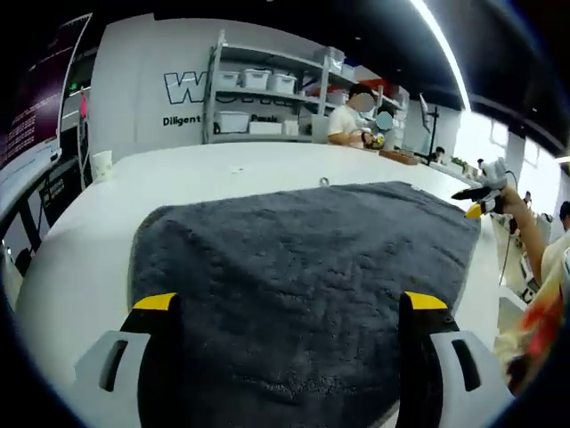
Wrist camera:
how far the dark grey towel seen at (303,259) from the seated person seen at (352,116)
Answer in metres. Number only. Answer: 1.637
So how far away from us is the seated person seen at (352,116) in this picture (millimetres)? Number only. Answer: 1438
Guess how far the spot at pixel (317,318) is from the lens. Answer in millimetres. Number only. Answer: 125
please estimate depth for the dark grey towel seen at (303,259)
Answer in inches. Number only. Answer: 7.3
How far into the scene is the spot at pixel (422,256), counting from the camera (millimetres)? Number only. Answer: 201
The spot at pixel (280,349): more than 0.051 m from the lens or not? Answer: yes
